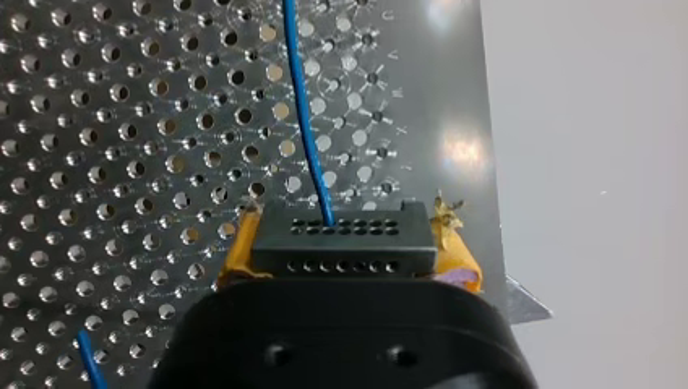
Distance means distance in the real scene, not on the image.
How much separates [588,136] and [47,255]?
310 mm

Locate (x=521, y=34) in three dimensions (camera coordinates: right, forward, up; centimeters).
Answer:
(10.0, 27.3, 9.3)

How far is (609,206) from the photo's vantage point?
0.30 metres

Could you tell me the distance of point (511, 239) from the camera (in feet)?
0.97

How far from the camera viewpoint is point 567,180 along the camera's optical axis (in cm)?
29.1

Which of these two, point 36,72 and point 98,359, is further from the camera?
point 98,359

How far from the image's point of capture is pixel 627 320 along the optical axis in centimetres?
31.1

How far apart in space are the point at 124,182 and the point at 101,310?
7.3 cm

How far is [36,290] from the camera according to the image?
26.5cm

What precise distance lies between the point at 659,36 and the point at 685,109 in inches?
1.80

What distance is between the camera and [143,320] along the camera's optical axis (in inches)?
10.69

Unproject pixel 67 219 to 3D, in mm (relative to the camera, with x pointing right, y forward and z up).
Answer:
(-147, 261, -10)

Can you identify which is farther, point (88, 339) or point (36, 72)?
point (88, 339)

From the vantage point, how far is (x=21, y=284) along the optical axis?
0.26 metres

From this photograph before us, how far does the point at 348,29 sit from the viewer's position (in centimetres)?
25.7

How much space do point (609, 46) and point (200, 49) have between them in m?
0.23

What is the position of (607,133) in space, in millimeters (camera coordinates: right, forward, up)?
(155, 285, 39)

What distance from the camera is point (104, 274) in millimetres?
266

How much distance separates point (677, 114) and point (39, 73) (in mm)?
353

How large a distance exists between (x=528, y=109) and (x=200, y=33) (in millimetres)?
186
